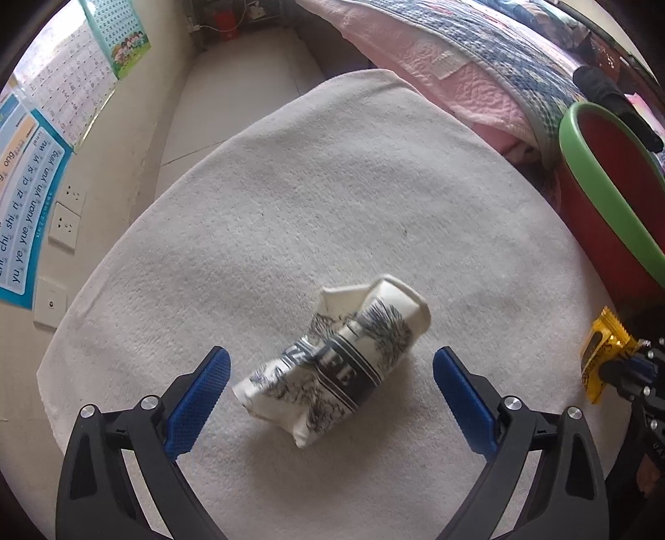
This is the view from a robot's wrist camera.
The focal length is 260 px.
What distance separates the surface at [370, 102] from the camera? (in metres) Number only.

0.188

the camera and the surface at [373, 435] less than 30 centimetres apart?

yes

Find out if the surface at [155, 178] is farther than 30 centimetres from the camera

yes

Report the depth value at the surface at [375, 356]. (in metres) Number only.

0.096

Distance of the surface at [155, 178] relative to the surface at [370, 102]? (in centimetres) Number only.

88.4

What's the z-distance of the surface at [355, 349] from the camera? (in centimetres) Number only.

9.3

